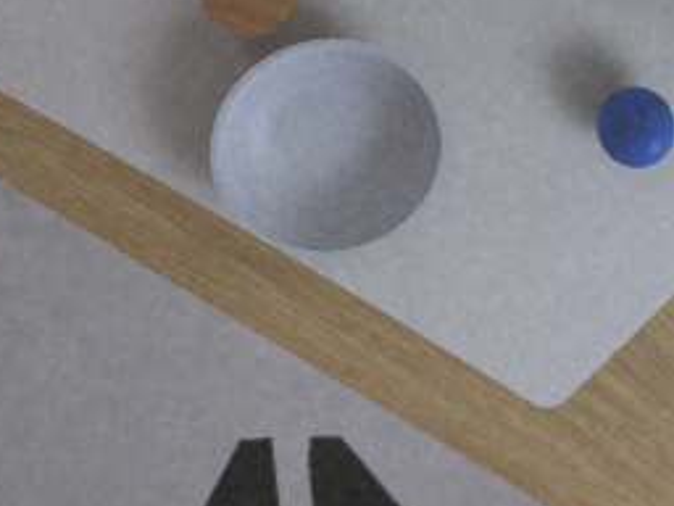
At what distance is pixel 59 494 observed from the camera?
169.4cm

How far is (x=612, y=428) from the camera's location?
52.5 centimetres

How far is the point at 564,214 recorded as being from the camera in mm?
435

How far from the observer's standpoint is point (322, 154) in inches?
15.63

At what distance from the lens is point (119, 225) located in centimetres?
40.9
